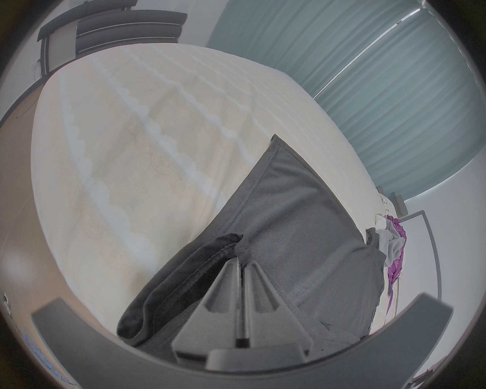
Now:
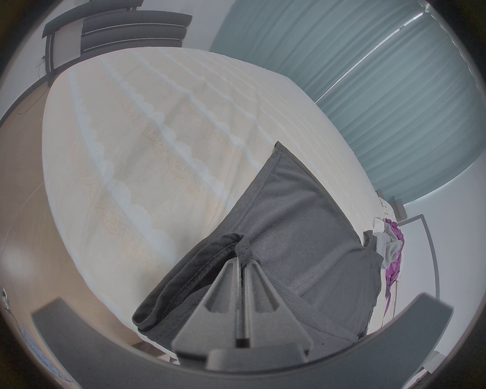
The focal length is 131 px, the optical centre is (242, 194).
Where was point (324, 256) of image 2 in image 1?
[326, 257]
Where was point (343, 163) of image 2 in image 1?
[344, 158]
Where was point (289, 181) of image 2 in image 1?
[287, 177]
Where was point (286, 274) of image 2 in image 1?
[285, 280]
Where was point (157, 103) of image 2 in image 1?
[144, 97]
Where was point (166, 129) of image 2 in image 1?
[150, 123]
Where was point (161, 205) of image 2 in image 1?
[141, 205]
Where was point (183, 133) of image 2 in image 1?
[169, 126]
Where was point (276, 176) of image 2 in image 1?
[273, 171]
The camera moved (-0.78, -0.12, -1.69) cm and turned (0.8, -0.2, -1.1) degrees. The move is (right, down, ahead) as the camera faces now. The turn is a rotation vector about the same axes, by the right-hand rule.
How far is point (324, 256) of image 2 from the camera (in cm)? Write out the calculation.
Match in image 1: (326, 257)
Lens distortion: too large to triangulate
Depth by eye ≈ 18.2 cm
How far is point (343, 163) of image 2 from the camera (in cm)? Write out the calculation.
Match in image 1: (344, 158)
Lens distortion: too large to triangulate
Depth by eye ≈ 48.6 cm
